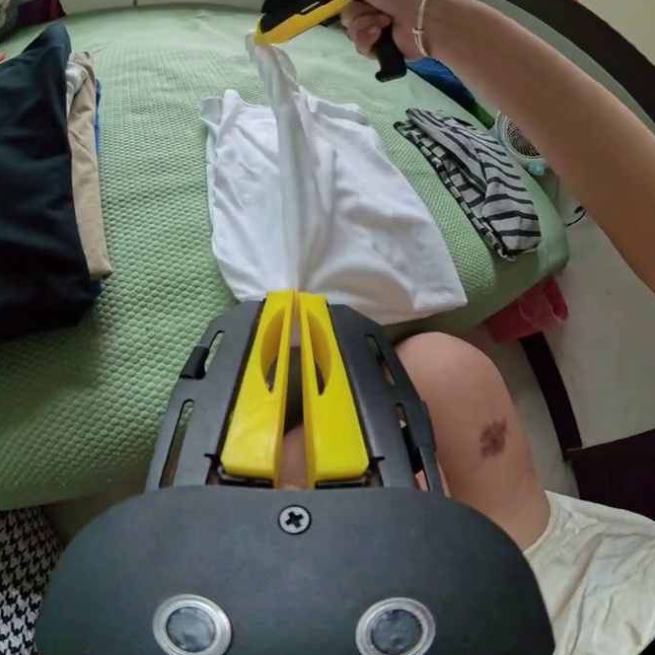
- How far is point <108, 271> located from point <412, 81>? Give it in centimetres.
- About 117.0 cm
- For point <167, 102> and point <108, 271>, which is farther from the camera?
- Point <167, 102>
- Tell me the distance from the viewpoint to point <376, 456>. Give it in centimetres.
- About 6.9 cm
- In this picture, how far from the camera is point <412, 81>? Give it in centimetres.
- About 76.3 cm
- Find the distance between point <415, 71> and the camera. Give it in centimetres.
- About 86.6 cm
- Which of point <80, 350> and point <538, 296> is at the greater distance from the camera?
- Point <538, 296>
